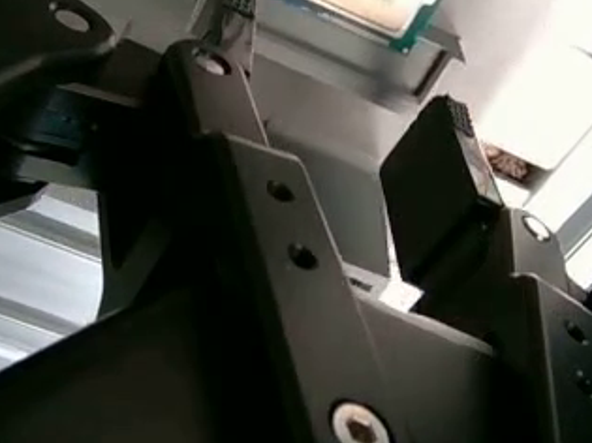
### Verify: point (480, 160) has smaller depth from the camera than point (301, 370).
No.

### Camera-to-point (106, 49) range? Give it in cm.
Roughly 10.8cm.

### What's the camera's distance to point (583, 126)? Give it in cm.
Roughly 19.3cm.

